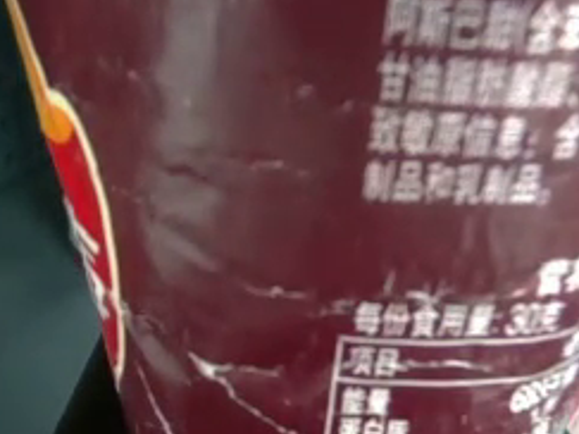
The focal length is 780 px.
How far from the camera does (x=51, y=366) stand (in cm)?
35.7

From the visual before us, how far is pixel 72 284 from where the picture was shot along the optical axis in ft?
1.293

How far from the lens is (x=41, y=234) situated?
0.412 metres

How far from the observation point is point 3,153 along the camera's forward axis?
0.411 m
